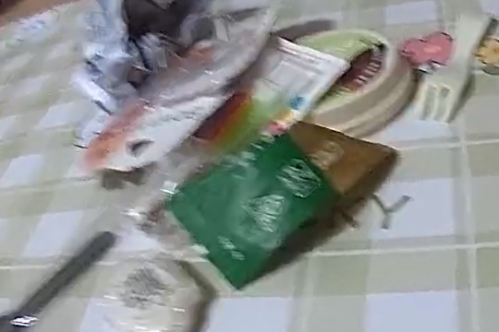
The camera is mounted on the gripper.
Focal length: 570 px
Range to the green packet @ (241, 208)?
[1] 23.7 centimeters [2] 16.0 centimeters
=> 1
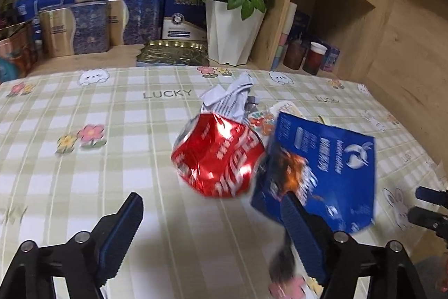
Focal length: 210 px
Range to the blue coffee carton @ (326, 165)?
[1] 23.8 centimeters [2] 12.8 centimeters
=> 1
